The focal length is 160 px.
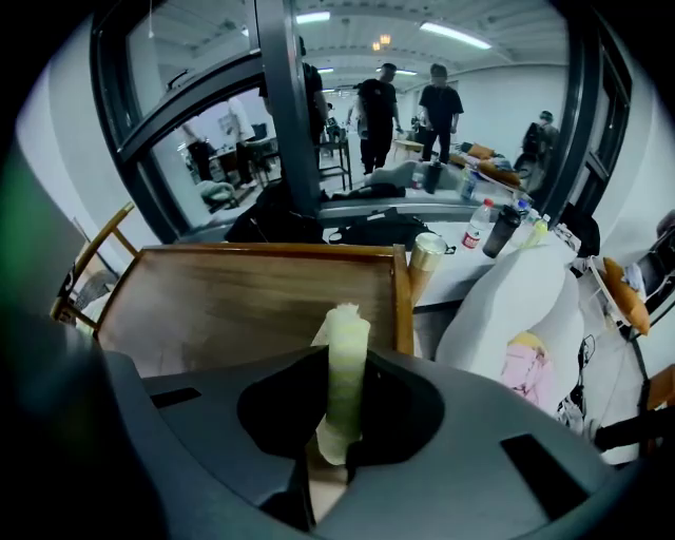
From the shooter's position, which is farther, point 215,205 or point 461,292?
point 215,205

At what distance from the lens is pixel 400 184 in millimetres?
955

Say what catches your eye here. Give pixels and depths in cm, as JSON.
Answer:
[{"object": "cloth", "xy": [345, 370], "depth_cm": 7.8}]

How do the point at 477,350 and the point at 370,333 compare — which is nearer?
the point at 370,333

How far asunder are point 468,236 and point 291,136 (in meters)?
0.69

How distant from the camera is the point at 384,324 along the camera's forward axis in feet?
0.39

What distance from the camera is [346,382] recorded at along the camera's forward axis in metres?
0.08

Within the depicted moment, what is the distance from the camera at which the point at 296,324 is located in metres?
0.13

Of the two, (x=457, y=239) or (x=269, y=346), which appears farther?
(x=457, y=239)

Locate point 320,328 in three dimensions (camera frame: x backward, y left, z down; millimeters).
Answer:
(-125, 20, 49)

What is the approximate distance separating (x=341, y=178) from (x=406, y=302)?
4.164ft

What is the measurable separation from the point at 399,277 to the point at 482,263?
24.13 inches

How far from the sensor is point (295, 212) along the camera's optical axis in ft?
1.88

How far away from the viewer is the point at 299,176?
0.49 m

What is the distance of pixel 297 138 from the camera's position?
1.298 feet

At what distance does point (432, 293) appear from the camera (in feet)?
2.11

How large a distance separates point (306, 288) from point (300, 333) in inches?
1.74

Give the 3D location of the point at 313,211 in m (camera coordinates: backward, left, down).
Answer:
(-0.594, 0.118, -0.225)
